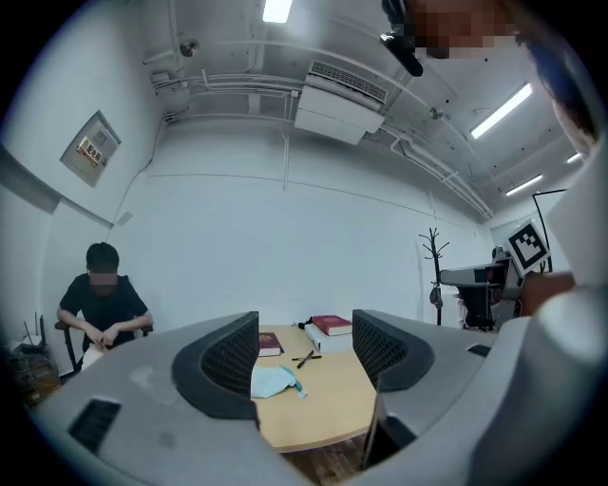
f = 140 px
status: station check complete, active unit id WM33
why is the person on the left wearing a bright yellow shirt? the shirt is black, not yellow
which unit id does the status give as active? WM33
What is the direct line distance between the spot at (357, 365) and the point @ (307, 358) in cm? around 22.1 cm
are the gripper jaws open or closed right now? open
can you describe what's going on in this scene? it's a wide fisheye view of a white-walled room, with a gripper's two dark jaws reaching toward a light wooden table. the table has some dark red books, a light blue cloth and a few small dark items on it. a person in a black t-shirt sits on a chair off to the left, and there's a coat rack on the right.
